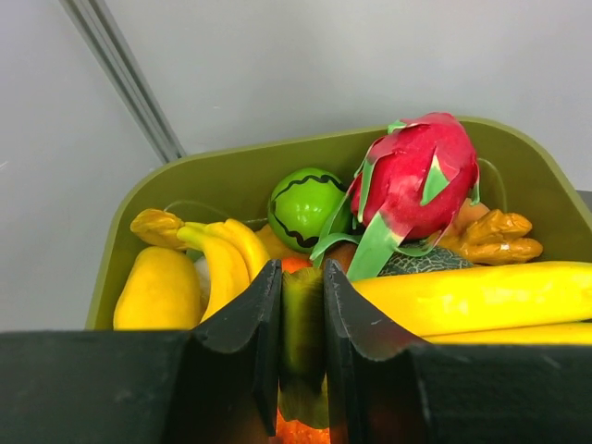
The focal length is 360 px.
What depth would a depth sensor at the camera report for the point at <372, 238>? Use inches.
=> 10.8 inches
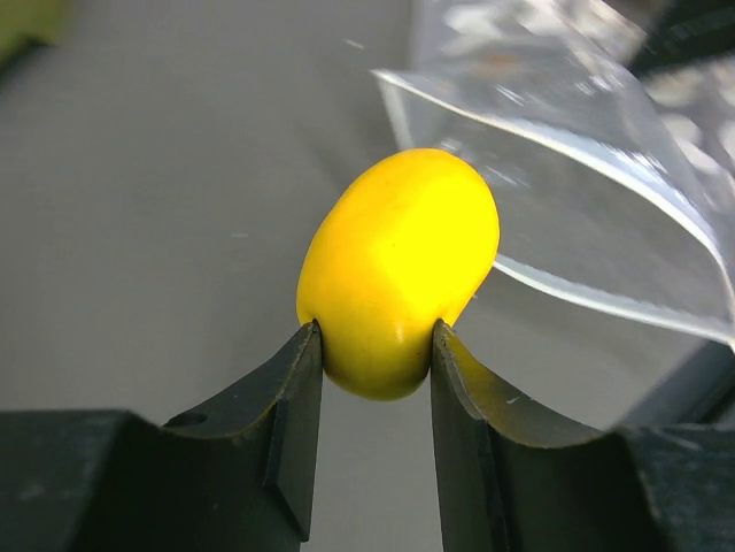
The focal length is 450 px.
What depth would a depth sensor at the camera report for the point at <594, 28>? Use inches.
=> 13.0 inches
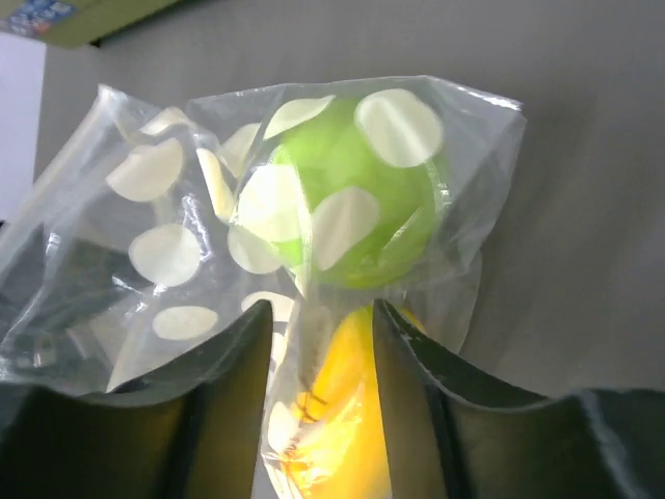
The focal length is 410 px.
What depth would a depth sensor at the camera report for the point at <319, 57>? Use inches.
=> 9.5 inches
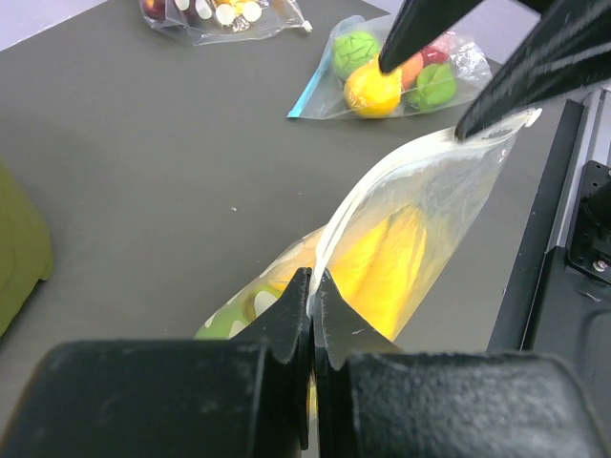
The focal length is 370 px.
What depth would a depth sensor at the camera report for the point at <175, 124>? Use inches.
=> 18.4 inches
